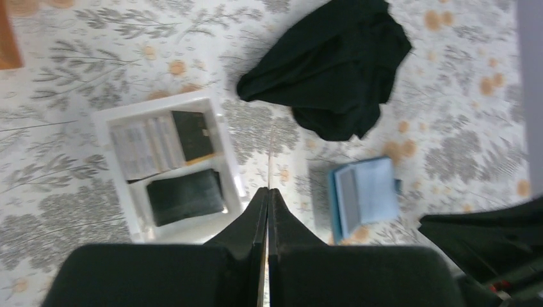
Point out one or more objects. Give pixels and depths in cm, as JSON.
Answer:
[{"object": "white tray", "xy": [103, 121], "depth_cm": 25.4}, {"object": "pale card", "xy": [270, 153], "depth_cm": 39.2}]

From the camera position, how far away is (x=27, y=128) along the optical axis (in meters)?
0.297

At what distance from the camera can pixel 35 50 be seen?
0.299 metres

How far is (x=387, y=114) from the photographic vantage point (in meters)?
0.462

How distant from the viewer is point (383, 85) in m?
0.409

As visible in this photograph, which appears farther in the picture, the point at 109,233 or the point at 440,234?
the point at 109,233

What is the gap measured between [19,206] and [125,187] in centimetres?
14.0

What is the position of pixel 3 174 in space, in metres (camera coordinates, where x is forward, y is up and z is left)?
(0.291, -0.019, 0.287)

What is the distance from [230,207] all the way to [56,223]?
0.647 ft

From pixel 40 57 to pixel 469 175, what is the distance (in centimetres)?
69.5

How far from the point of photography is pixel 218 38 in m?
0.366

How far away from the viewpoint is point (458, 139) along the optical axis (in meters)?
0.519

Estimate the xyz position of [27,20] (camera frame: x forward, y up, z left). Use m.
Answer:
(0.297, 0.147, 0.267)

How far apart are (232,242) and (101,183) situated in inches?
12.26

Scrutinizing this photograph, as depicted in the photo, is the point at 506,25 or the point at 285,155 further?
the point at 506,25

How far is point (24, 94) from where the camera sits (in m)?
0.296

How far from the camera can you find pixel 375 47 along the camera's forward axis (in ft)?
1.218

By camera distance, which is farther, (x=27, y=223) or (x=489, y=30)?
(x=489, y=30)
